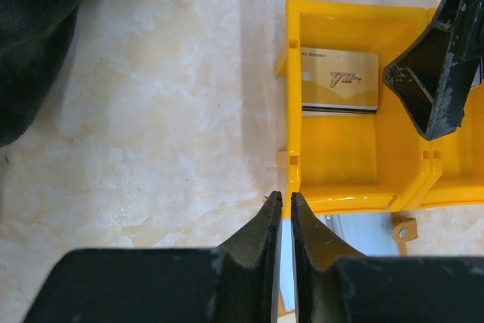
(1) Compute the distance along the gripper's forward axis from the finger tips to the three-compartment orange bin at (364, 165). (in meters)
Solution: 0.118 meters
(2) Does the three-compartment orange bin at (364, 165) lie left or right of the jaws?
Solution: right
